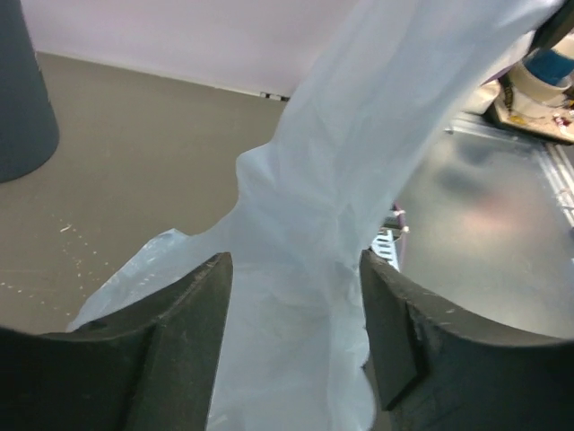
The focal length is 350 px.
the spot at pixel x=21, y=16 distance to camera ... 35.5 centimetres.
the spot at pixel x=317, y=39 depth ... 63.3 centimetres.
the spot at pixel x=278, y=32 vs the spot at pixel x=444, y=295 nearer ... The spot at pixel x=444, y=295.
distance from camera to the spot at pixel x=119, y=356 ... 5.7 centimetres.
